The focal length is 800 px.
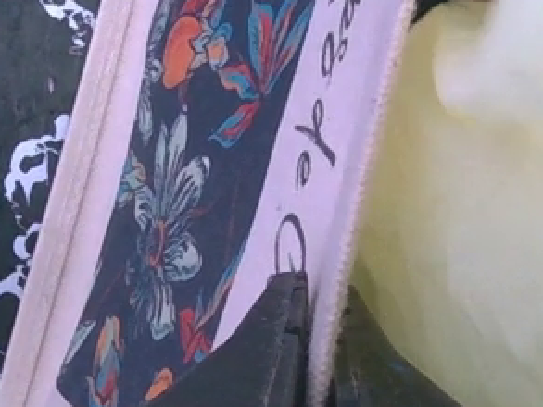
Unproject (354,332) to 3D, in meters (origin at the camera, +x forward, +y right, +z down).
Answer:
(0.113, 0.012, 0.018)

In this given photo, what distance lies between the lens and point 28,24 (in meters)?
0.34

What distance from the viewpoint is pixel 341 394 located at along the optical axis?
92 millimetres

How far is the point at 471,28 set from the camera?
17.4 centimetres

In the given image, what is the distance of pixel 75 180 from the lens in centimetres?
34.4

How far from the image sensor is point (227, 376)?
0.314 feet

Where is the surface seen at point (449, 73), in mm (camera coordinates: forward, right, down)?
(174, 39, -29)

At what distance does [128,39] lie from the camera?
0.34 metres

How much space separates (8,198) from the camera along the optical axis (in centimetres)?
34.1

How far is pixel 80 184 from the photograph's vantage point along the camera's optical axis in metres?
0.34

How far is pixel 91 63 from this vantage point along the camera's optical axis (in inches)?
13.55

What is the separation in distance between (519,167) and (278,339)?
0.09 meters

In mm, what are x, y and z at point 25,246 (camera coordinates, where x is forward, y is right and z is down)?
(342, -102, 18)
